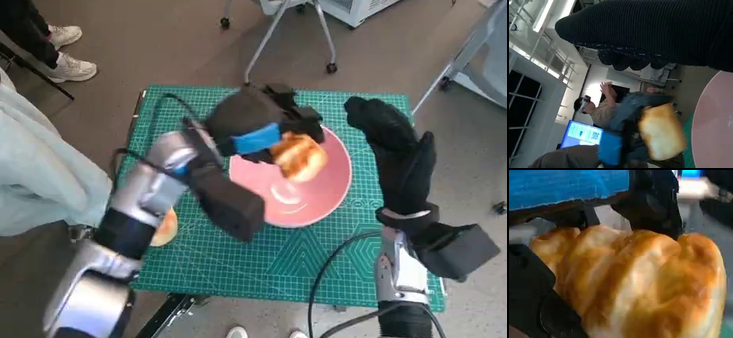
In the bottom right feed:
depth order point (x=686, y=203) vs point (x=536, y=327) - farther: point (x=686, y=203)
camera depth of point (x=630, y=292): 10.8 centimeters
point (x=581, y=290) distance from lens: 11.5 centimeters
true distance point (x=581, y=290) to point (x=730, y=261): 93.6 centimeters
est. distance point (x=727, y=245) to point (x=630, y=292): 90.1 centimeters
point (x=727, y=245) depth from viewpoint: 92.6 centimeters
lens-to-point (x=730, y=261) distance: 95.2 centimeters
